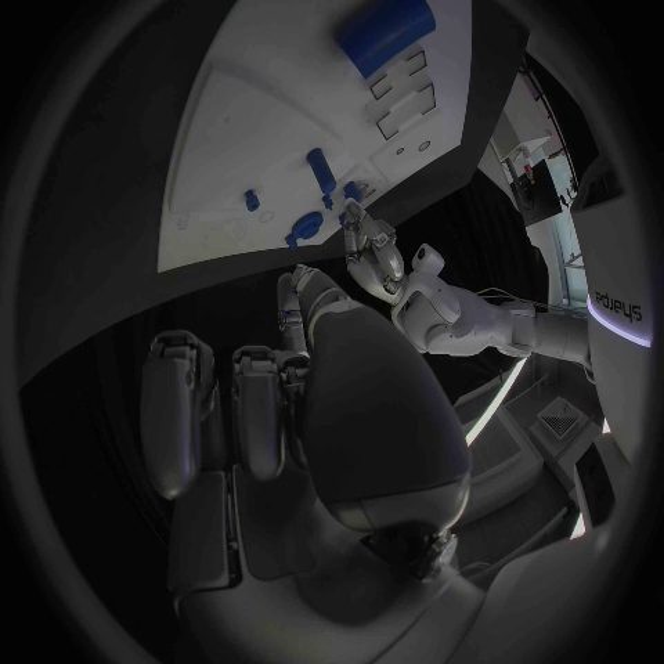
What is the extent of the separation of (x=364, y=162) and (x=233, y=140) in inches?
7.69

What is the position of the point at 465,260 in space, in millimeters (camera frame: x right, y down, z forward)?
(921, -381, 1001)

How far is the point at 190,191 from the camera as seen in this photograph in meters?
0.11

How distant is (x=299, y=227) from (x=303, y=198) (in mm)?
62

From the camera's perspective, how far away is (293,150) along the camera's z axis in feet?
0.46

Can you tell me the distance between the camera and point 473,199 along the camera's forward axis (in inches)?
36.92

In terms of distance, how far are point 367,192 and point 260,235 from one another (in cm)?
20.5

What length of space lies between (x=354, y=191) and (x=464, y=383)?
1312 millimetres

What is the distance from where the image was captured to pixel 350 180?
0.814ft

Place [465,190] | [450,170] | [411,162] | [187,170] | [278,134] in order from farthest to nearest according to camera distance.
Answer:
1. [465,190]
2. [450,170]
3. [411,162]
4. [278,134]
5. [187,170]

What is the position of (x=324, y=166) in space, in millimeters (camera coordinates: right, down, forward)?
(-3, -129, 153)

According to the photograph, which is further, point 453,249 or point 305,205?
point 453,249

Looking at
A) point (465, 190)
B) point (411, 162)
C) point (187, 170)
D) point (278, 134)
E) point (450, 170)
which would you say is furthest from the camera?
point (465, 190)

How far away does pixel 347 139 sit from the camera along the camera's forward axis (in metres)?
0.17

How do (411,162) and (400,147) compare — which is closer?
(400,147)

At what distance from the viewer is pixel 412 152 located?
0.738 ft

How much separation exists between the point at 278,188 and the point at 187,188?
10.1cm

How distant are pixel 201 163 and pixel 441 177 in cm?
55.1

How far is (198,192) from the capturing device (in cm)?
11.9

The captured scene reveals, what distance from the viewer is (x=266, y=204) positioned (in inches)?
7.64

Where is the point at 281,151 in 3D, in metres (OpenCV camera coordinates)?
(-0.042, -0.130, 0.133)

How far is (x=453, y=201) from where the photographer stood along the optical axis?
38.41 inches
